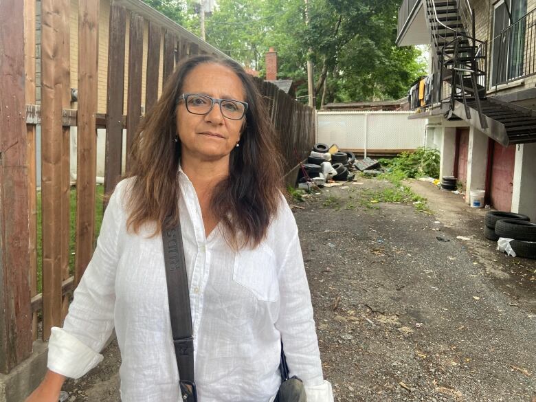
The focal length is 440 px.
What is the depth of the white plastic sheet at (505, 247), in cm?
655.9
